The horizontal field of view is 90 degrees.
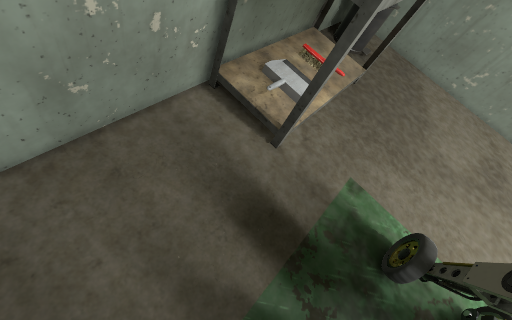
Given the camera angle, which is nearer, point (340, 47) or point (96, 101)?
point (340, 47)

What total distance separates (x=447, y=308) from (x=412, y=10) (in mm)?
1381

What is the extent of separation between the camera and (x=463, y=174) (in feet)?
5.05

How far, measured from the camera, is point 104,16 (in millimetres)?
646

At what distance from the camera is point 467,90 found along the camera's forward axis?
1.98 metres

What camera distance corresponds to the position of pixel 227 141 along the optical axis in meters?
1.08

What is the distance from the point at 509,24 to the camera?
1.66 metres

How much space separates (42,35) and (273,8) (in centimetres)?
94.1

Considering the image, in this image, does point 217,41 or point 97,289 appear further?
point 217,41

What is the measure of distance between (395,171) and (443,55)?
1.26 meters

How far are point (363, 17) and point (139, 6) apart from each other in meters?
0.60

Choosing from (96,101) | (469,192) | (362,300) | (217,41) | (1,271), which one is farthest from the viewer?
(469,192)

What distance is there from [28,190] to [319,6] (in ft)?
5.50

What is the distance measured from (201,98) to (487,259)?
1.56 m

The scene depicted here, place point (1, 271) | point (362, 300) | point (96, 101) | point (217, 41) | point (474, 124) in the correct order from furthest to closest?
point (474, 124)
point (217, 41)
point (362, 300)
point (96, 101)
point (1, 271)

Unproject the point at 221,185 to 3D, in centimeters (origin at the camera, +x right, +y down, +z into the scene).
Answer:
(-13.0, 9.6, 96.9)

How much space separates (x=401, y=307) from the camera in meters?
0.96

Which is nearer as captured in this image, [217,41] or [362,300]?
[362,300]

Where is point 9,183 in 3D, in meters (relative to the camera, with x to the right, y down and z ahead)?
(-0.717, 0.068, 0.746)

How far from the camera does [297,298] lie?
2.784 feet

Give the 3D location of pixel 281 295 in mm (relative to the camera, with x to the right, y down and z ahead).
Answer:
(83, 442, 837)

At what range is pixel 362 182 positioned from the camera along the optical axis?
1224 mm

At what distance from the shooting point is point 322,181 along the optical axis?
3.756ft
